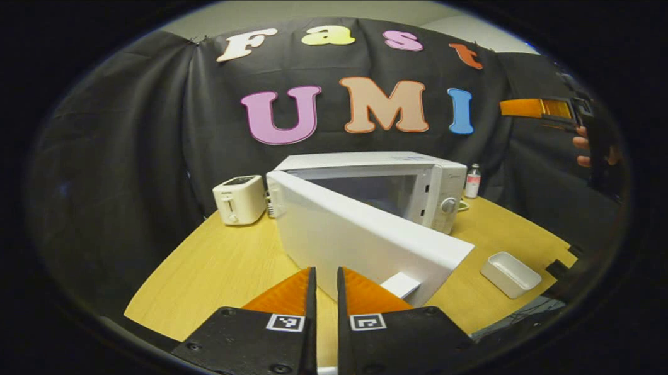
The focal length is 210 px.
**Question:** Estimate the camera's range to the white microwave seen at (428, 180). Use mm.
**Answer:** 404 mm

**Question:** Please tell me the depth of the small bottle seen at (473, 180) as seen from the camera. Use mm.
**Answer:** 674 mm

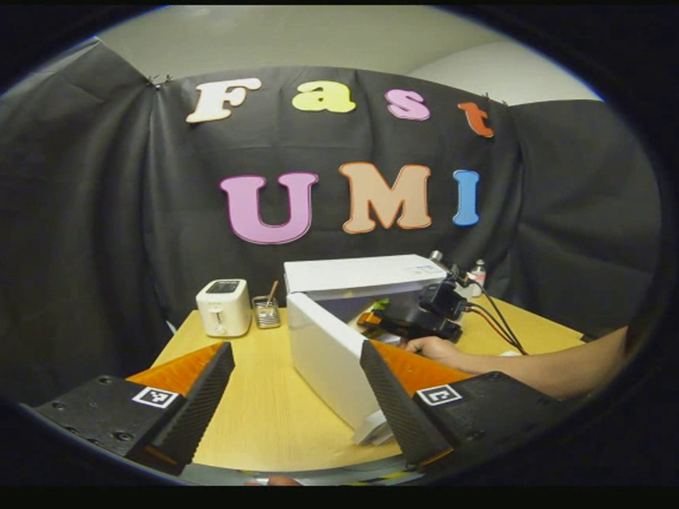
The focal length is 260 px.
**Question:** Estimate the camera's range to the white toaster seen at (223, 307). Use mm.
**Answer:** 594 mm

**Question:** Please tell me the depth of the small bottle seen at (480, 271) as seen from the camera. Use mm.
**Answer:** 862 mm

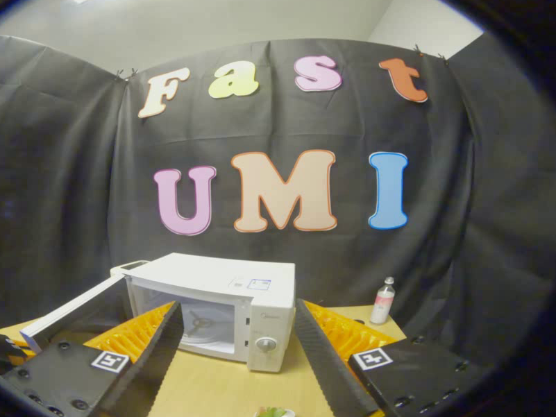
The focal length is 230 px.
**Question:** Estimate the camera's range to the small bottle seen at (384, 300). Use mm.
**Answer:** 604 mm

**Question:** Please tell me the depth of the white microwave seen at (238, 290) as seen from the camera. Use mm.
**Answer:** 421 mm

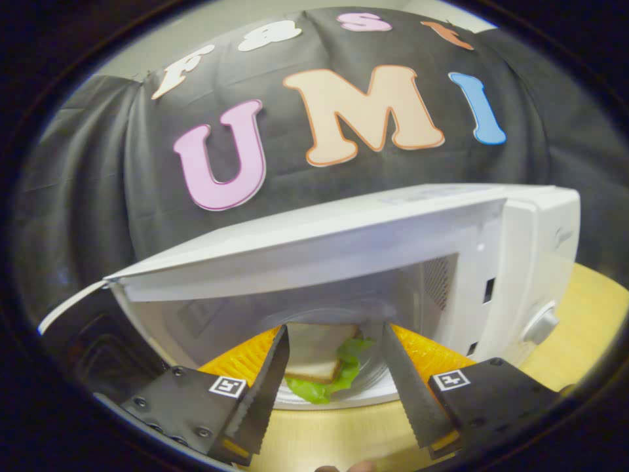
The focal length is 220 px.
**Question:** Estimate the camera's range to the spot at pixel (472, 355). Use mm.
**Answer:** 125 mm

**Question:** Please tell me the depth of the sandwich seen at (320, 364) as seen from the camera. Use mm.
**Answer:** 187 mm

